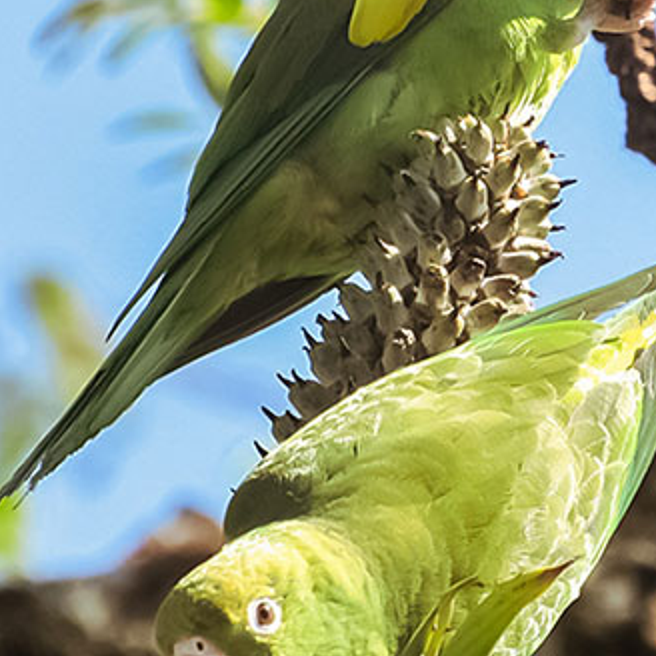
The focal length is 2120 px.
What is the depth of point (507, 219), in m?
0.46
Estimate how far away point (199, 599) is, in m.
0.40
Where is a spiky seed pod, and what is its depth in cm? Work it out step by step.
Location: (437, 261)
Opposite edges: (285, 437), (537, 141)
Apparent size = √((537 − 285)² + (437 − 141)²) = 389 px
Actual size ≈ 8.4 cm
Depth = focal length × actual size / apparent size = 2120 × 8.4 / 389 = 45.8 cm
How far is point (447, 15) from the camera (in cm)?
52.7
